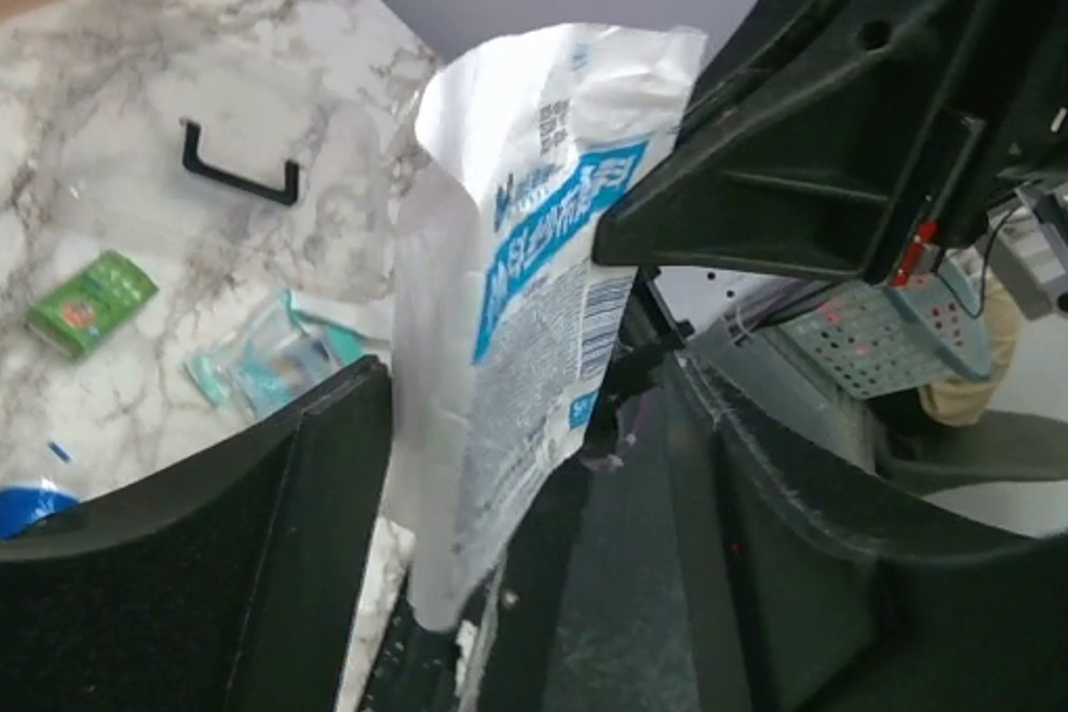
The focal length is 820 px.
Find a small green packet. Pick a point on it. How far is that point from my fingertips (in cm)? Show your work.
Where the fingertips would meet: at (524, 370), depth ≈ 14.9 cm
Small green packet: at (80, 310), depth ≈ 41.4 cm
Ahead = object depth − fingertip depth = 41.4 − 14.9 = 26.5 cm
Right of the fingertips ≈ -23.9 cm
Down from the fingertips ≈ 0.3 cm
Straight-line distance = √(ahead² + right² + down²) = √(26.5² + (-23.9)² + 0.3²) = 35.7 cm
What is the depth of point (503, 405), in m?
0.158
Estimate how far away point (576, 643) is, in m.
0.574
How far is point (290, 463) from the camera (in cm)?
9.5
